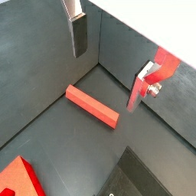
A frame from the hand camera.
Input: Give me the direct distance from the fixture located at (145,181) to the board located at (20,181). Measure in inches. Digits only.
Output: 9.1
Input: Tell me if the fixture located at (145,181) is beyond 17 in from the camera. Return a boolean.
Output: False
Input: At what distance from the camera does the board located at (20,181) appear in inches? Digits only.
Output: 8.2
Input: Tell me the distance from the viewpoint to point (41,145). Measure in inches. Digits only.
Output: 11.3
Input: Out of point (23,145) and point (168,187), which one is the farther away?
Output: point (23,145)
